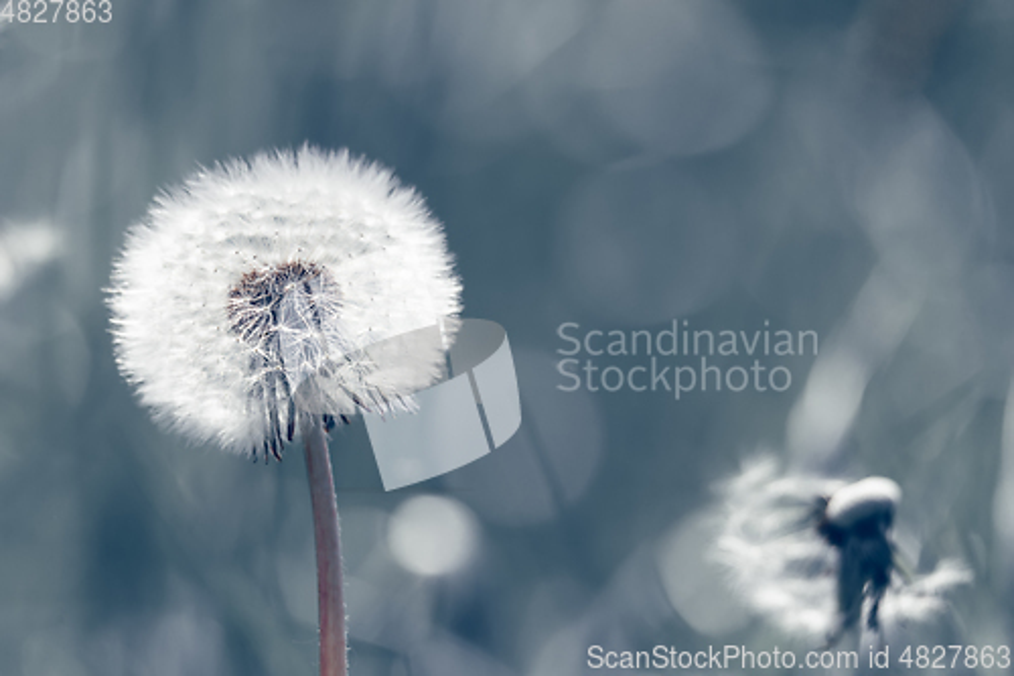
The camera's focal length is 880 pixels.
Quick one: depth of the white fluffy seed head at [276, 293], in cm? approximately 10.7 centimeters
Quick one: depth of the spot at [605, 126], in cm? approximately 13.8 centimeters
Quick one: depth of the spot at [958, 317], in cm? approximately 13.7 centimeters
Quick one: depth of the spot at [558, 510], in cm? approximately 13.7 centimeters
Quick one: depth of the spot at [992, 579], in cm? approximately 13.7 centimeters
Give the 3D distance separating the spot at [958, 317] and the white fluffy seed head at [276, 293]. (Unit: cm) approximately 10.3 centimeters
